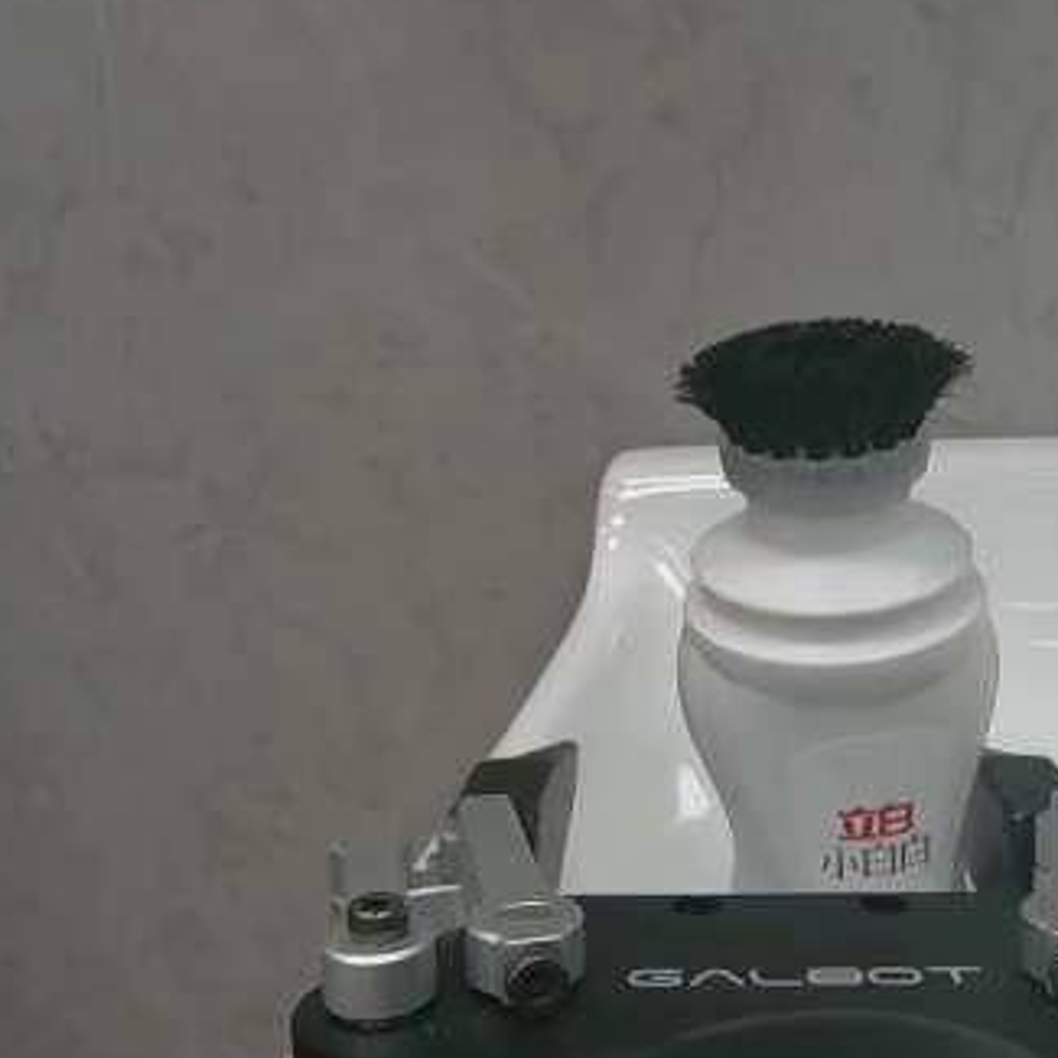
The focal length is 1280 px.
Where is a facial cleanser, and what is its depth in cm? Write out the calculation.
Location: (828, 672)
Opposite edges: (685, 607), (988, 607)
Span in the image = 988 − 685 = 303 px
Physical span ≈ 3.8 cm
Distance = focal length × physical span / span in the image = 1280 × 3.8 / 303 = 16.1 cm
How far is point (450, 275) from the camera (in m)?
0.39
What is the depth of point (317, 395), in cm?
41.3
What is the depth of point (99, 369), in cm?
42.7
